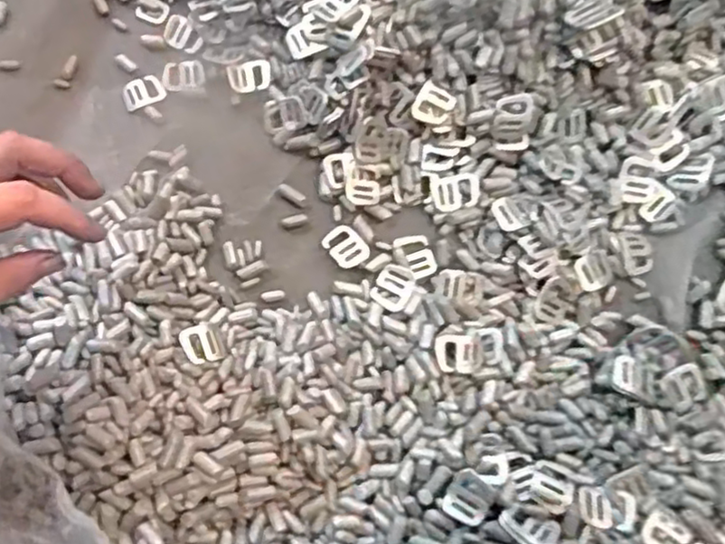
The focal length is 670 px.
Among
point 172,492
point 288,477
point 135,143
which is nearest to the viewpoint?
point 172,492

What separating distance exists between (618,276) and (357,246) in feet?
0.634

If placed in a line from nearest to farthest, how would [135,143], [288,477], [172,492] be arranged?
[172,492] < [288,477] < [135,143]

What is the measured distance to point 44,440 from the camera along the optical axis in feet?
1.271

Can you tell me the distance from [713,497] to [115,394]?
392mm

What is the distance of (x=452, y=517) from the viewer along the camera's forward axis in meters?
0.472

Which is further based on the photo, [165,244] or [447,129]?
[447,129]

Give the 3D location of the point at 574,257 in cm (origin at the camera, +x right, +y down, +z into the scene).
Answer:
(14.6, -1.1, 52.7)

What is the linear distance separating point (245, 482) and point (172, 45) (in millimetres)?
343

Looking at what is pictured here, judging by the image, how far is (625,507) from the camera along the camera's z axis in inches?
18.91

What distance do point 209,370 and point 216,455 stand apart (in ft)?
0.193

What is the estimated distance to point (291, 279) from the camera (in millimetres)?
499

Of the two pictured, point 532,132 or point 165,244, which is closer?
point 165,244

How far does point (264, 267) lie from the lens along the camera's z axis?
49.3 cm

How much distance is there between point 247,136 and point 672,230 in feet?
1.068

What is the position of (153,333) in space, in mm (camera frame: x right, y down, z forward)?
(-147, 43, 444)

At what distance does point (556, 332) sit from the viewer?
0.518 m

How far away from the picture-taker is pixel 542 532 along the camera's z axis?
1.544 ft

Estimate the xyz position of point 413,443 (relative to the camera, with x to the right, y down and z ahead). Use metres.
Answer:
(0.030, 0.120, 0.487)

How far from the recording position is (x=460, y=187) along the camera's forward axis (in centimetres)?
52.1

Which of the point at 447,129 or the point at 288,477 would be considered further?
the point at 447,129

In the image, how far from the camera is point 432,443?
1.598ft

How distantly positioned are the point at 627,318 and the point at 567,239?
0.242 ft
